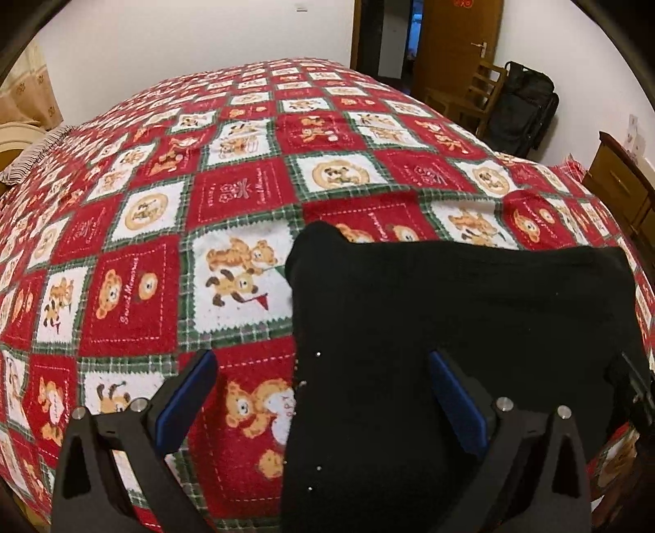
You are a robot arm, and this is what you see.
point (266, 318) camera range: 14.1 centimeters
depth reading for point (206, 309): 14.3 centimeters
point (235, 416) camera distance: 10.9 centimeters
